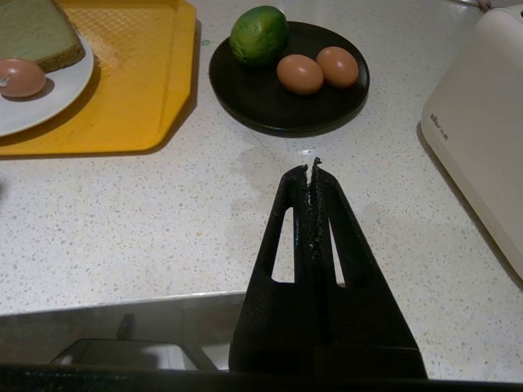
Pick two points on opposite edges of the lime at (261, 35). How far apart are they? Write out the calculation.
True span ≈ 7.4 cm
Edges: (230, 46), (287, 27)
Apparent span = sqrt((287 - 230)^2 + (46 - 27)^2) = 60 px
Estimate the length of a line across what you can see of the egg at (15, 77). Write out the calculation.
True span ≈ 4.2 cm
Edges: (15, 58), (15, 97)
Apparent span = 97 - 58 = 39 px
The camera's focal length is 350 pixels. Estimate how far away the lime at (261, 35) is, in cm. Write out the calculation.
Distance from the camera = focal length * true span / apparent span = 350 * 7.4 / 60 = 43.2 cm
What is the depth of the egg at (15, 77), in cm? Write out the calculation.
Distance from the camera = focal length * true span / apparent span = 350 * 4.2 / 39 = 37.7 cm
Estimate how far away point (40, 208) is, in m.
0.351
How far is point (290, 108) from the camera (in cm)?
42.7
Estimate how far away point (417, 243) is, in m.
0.356
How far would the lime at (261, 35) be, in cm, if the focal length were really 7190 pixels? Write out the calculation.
Distance from the camera = focal length * true span / apparent span = 7190 * 7.4 / 60 = 886.8 cm
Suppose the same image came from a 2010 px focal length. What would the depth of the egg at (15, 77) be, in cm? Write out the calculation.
Distance from the camera = focal length * true span / apparent span = 2010 * 4.2 / 39 = 216.5 cm
